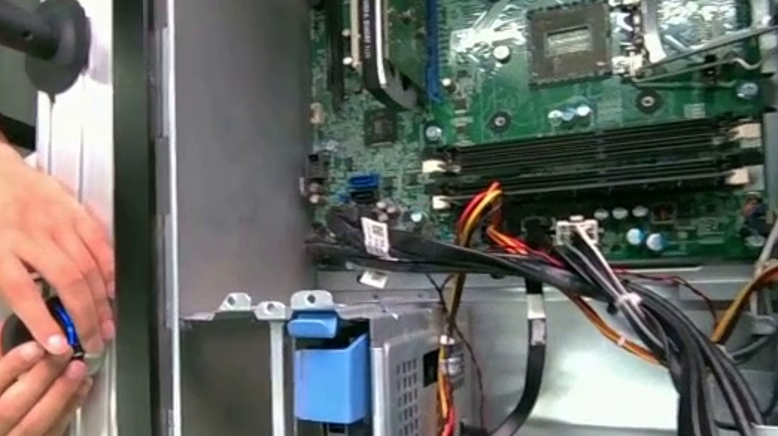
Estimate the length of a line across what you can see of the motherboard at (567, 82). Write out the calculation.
True span ≈ 25.0 cm
Opposite edges: (311, 80), (770, 85)
Apparent span = sqrt((770 - 311)^2 + (85 - 80)^2) = 459 px
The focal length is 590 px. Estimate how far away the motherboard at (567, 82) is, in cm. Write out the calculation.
Depth = focal length * true span / apparent span = 590 * 25.0 / 459 = 32.1 cm
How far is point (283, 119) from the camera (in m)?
0.35
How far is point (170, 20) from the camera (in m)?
0.24
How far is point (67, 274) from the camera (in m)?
0.44
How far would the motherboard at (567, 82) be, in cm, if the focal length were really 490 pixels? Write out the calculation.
Depth = focal length * true span / apparent span = 490 * 25.0 / 459 = 26.7 cm
